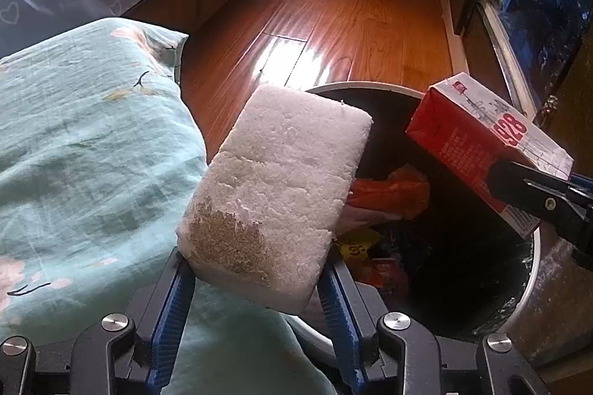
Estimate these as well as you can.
<question>Hey, how wide's the white foam block located at (255, 232), in inches?</question>
<answer>Approx. 1.7 in.</answer>
<question>What's the distance from my viewpoint to the white foam block located at (255, 232), in inches?</question>
<answer>Approx. 4.0 in.</answer>
<question>What distance is there between the small carton located at (462, 123) and the white foam block located at (255, 232), in inches?</question>
<answer>Approx. 4.3 in.</answer>
